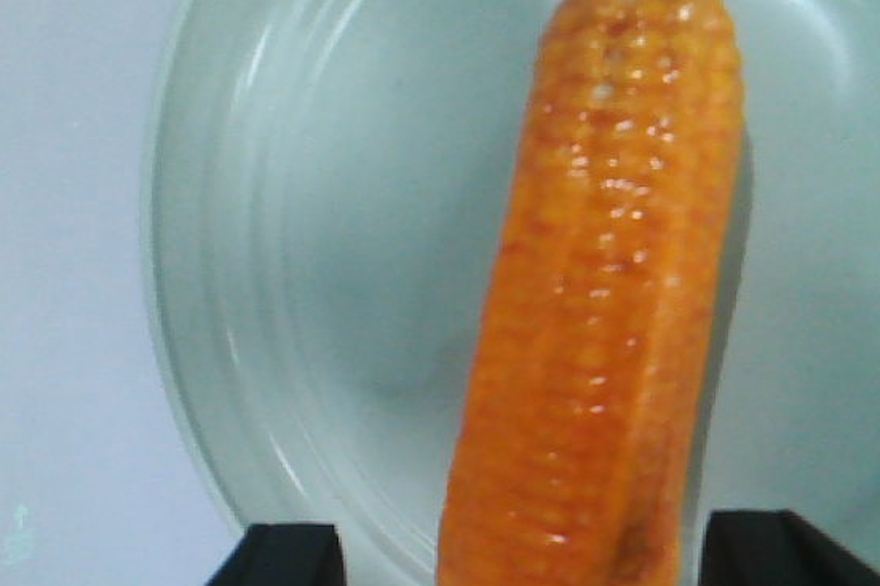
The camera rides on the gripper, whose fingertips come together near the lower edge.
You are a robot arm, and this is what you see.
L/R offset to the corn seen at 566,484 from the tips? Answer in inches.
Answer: From here, 0.3 in right.
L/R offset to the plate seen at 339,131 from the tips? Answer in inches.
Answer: From here, 1.6 in left.
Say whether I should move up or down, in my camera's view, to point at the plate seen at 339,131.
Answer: Move the hand up.
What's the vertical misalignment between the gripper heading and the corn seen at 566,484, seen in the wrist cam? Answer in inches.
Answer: That's 0.4 in up, gripper frame.
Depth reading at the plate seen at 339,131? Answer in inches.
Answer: It's roughly 6.8 in from the lens.
